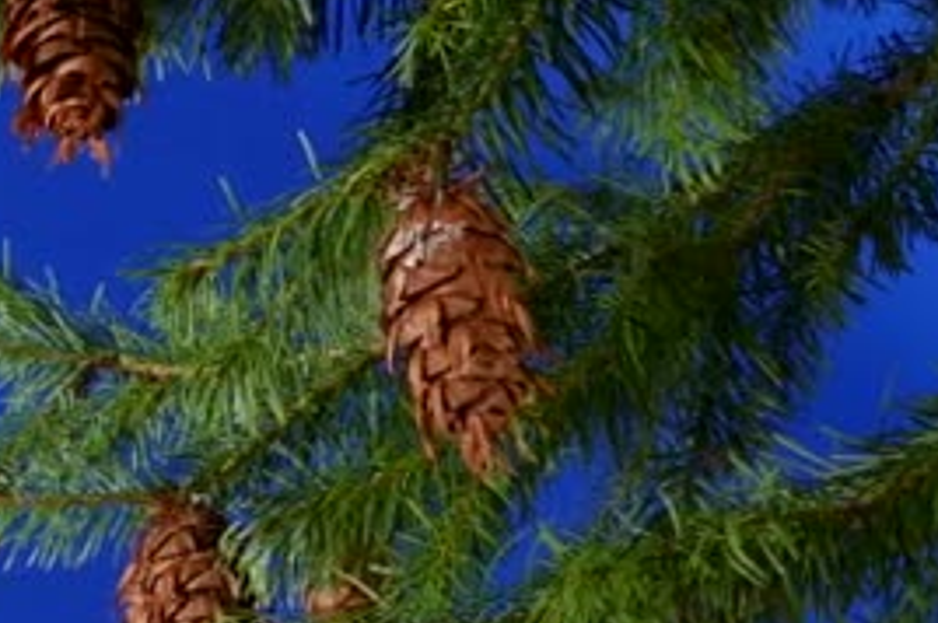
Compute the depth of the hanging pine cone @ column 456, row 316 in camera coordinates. Approx. 91 cm
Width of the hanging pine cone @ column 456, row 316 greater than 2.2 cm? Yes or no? Yes
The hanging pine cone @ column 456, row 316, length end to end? Approx. 7 cm
